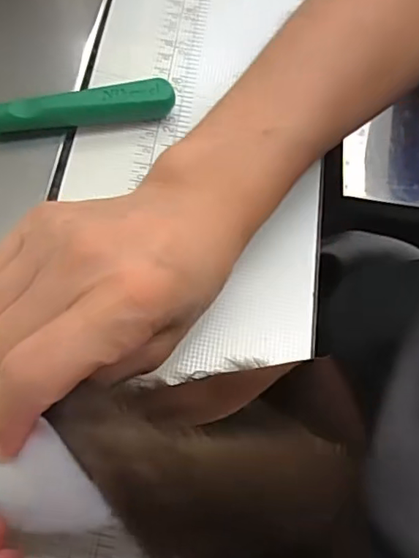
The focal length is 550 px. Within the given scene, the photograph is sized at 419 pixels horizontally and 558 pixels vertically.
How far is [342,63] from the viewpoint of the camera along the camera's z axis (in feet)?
0.766

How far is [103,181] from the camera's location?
255mm

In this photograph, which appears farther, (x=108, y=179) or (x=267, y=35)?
(x=267, y=35)

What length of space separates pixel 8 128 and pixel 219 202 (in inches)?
4.34

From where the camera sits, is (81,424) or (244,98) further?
(244,98)

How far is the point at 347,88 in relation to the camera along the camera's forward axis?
236mm

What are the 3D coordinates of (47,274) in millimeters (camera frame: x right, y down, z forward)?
(-51, -2, 166)

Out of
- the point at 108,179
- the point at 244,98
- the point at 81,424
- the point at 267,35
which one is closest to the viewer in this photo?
the point at 81,424

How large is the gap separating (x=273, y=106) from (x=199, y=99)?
63mm

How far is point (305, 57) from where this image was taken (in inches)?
9.36

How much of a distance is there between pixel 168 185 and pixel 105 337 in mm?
79

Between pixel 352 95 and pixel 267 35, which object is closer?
pixel 352 95

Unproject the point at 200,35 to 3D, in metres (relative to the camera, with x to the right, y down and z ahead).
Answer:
(-0.006, -0.131, 0.296)

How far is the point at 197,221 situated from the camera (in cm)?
20.2

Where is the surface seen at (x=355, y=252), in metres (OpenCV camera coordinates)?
(0.108, -0.021, 0.439)

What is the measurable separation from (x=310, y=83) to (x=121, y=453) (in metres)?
0.164

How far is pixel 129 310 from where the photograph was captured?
157 mm

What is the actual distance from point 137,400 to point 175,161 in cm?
9.5

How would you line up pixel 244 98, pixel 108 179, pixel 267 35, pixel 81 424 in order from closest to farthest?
pixel 81 424, pixel 244 98, pixel 108 179, pixel 267 35

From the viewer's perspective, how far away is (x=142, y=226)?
0.184m

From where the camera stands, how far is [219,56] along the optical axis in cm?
29.1

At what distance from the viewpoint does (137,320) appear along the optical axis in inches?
6.24

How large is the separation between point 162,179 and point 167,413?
91 mm
